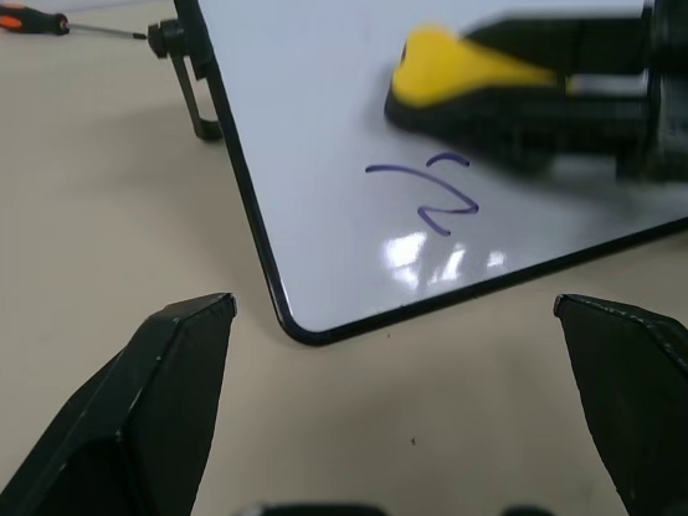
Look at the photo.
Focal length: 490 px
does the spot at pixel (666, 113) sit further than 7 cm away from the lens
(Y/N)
Y

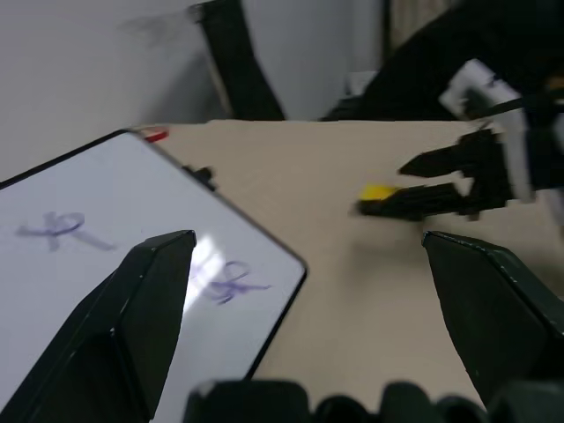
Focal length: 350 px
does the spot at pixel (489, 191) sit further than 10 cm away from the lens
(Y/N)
Y

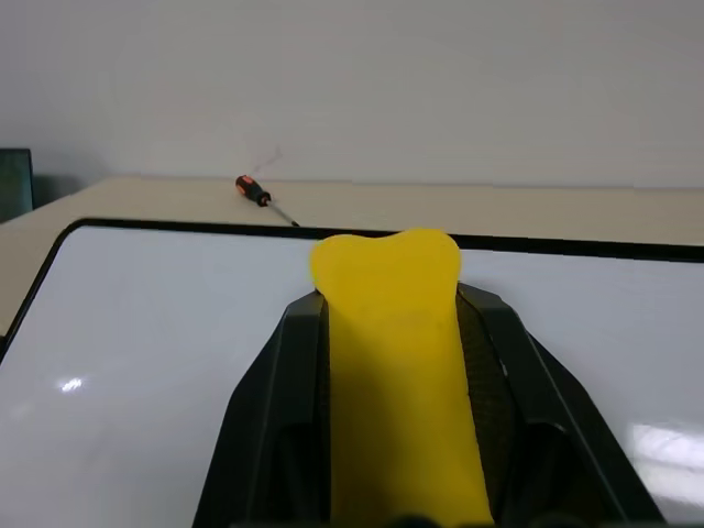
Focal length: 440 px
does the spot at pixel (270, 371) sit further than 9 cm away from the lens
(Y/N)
N

